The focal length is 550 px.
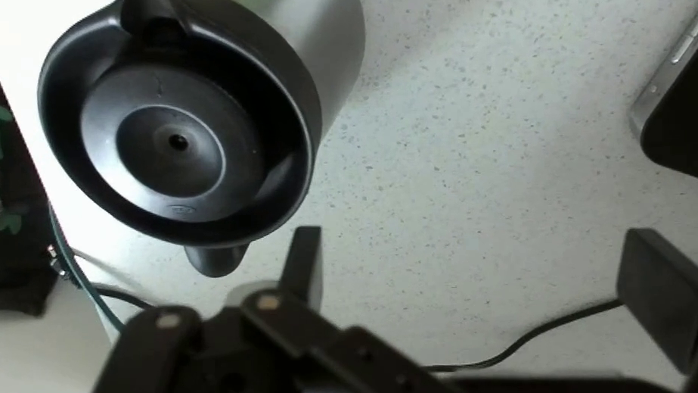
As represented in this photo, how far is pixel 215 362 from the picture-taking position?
0.366 feet

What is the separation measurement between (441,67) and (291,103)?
0.640 feet

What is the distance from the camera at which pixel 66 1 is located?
0.412 m

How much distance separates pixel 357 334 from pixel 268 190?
0.617 ft

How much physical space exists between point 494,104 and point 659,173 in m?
0.151

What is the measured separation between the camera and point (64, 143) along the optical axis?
0.274m

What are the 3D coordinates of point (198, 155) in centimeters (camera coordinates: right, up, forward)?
(-7.2, 2.0, 26.6)

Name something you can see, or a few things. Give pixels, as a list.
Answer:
- black cable (541, 329)

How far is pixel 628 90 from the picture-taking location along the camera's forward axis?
0.405 meters

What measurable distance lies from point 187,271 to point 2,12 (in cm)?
27.9

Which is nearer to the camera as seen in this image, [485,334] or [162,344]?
[162,344]

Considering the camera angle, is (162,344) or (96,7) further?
(96,7)

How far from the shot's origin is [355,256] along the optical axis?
0.535 m

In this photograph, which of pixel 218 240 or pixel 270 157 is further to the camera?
pixel 218 240

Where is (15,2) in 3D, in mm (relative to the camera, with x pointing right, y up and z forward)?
(-248, 144, 417)

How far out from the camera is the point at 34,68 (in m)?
0.448

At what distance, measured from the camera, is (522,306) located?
0.551 m

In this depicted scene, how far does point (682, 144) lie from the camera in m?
0.393
